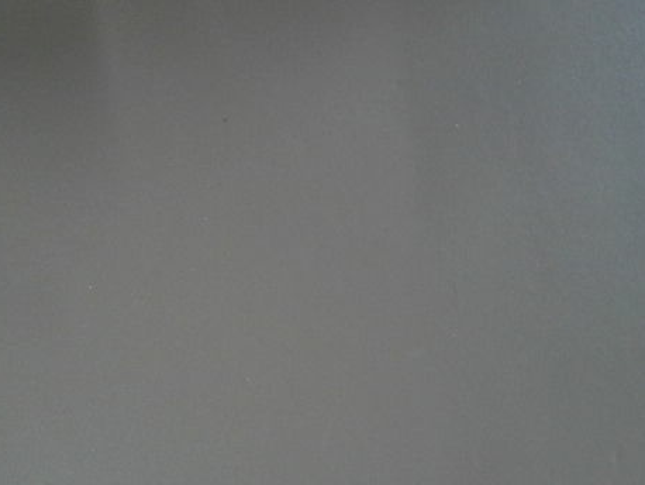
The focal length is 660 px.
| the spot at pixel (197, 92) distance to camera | 30.3 cm |
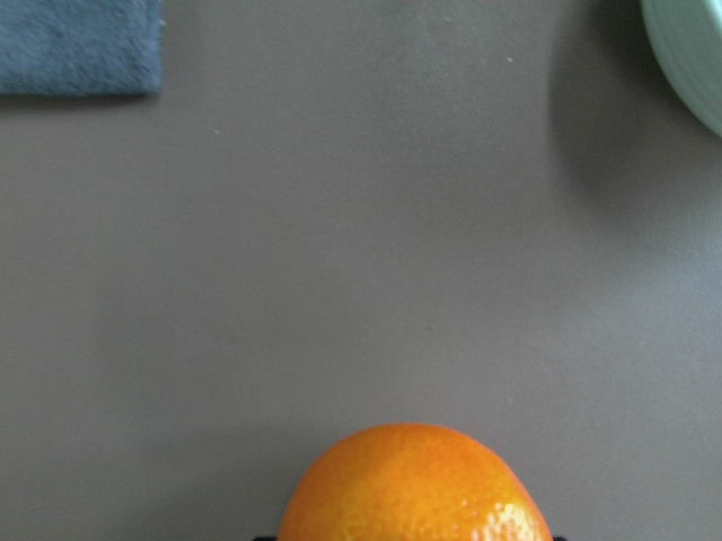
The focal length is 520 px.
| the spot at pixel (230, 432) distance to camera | 17.3 cm |
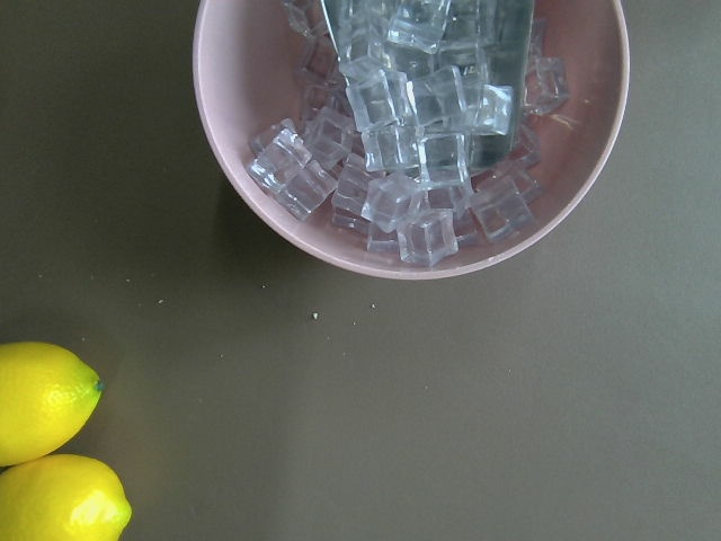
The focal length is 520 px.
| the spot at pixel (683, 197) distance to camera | 33.9 cm |
